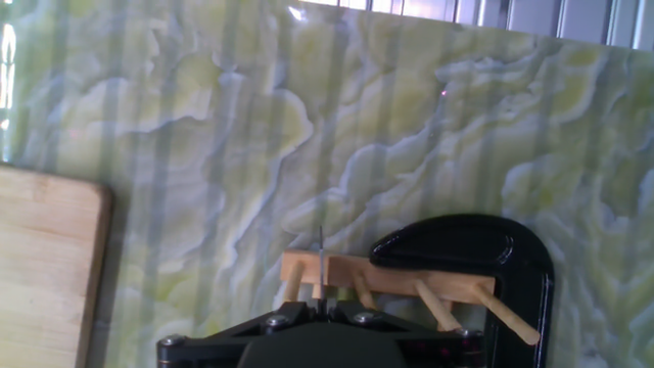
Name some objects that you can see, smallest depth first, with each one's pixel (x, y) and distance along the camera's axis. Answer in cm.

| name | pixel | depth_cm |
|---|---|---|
| wooden cutting board | [53, 230] | 32.5 |
| wooden peg rack | [438, 289] | 33.4 |

